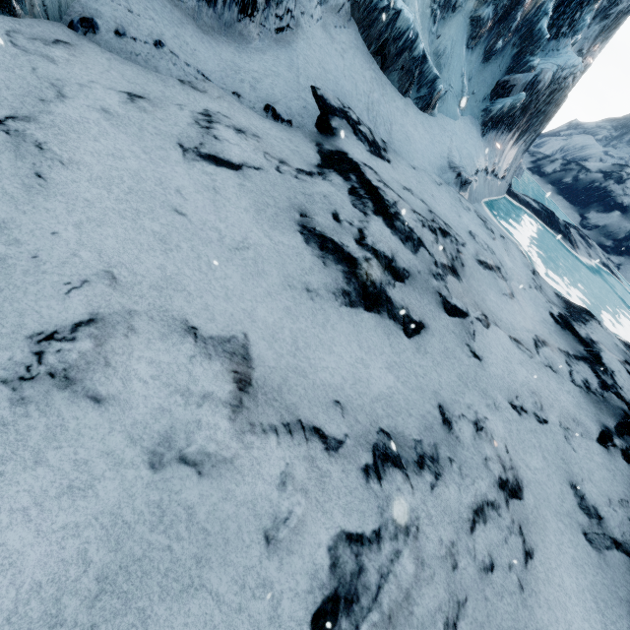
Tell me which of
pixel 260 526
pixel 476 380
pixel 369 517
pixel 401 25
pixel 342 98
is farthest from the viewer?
pixel 401 25

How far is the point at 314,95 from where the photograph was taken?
7.92 m

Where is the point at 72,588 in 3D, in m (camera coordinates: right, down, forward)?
(-1.47, 1.65, 1.90)

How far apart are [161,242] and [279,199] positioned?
2.26m

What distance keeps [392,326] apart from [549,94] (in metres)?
18.2

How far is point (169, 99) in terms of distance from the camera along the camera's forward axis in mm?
5316

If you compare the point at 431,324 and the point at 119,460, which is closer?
the point at 119,460

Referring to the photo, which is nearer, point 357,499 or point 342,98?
point 357,499

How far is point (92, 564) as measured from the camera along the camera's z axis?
6.55 ft

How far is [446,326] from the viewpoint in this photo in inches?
233

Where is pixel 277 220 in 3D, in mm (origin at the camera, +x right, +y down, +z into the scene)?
(-605, -1516, 5027)

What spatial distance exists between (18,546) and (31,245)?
243 centimetres

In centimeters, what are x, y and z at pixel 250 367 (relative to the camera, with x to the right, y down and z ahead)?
(-69, 56, 338)

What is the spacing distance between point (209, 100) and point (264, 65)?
2.35 metres

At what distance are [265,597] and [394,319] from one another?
395cm

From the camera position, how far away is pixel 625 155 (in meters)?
63.2

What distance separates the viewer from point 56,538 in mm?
1983

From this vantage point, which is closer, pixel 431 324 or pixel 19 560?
pixel 19 560

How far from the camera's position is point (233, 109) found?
628 centimetres

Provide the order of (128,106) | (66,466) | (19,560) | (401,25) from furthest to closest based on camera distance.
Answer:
(401,25) → (128,106) → (66,466) → (19,560)

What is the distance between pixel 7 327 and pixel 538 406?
7797 mm

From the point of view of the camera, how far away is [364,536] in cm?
288

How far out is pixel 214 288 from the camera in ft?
12.3
